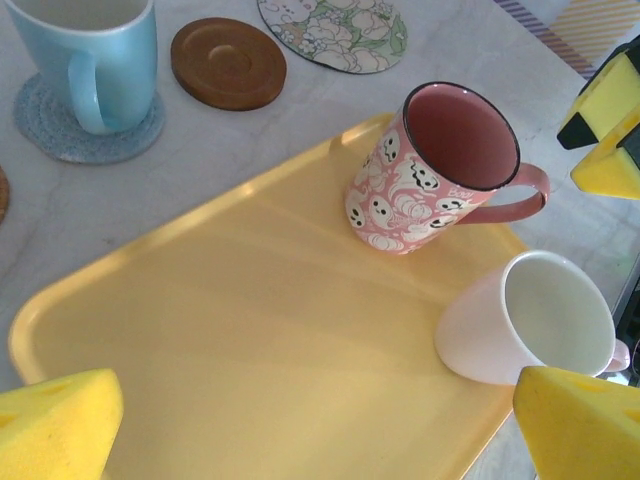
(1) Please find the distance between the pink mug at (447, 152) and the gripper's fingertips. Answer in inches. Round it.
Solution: Estimated at 10 inches.
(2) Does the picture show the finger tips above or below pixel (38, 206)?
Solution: In the picture, the finger tips are below pixel (38, 206).
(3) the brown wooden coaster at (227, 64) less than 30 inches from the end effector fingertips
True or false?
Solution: true
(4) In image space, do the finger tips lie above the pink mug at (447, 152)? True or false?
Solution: False.
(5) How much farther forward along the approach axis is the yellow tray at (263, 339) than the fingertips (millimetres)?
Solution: I'd say 156 millimetres.
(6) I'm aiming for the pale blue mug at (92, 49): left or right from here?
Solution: The answer is left.
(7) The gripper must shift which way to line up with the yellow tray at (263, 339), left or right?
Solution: I'm going with left.
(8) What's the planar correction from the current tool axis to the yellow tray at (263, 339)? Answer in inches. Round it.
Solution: The gripper should go 1 inch to the left and 5 inches down.
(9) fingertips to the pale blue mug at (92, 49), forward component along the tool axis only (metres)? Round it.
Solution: Still 0.18 metres.
